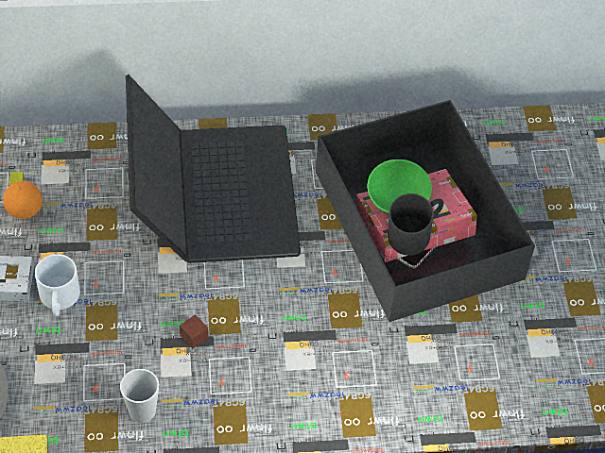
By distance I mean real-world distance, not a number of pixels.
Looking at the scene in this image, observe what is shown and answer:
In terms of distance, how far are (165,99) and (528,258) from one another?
885mm

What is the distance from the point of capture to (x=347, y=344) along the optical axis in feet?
9.004

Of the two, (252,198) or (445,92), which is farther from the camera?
(445,92)

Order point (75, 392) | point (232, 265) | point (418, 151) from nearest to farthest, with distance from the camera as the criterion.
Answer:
1. point (75, 392)
2. point (232, 265)
3. point (418, 151)

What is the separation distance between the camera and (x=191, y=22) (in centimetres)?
291.6

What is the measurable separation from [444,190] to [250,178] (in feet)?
1.346

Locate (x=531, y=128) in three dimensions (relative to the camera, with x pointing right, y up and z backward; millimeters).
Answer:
(503, 215, -3086)

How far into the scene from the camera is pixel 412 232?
278.7 cm

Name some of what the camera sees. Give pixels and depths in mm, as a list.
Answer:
- mug (57, 282): 2800 mm
- cup (140, 394): 2638 mm

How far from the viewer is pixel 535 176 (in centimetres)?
300.9

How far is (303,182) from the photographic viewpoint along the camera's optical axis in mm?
2976

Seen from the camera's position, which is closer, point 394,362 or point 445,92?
point 394,362

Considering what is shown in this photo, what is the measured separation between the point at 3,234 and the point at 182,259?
375 millimetres

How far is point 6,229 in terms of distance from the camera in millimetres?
2876

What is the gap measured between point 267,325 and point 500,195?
0.538m

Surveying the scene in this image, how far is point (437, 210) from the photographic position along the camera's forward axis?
2762 mm

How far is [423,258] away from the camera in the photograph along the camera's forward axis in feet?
9.380

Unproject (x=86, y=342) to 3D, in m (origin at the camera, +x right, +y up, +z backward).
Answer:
(-0.419, -0.225, -2.727)
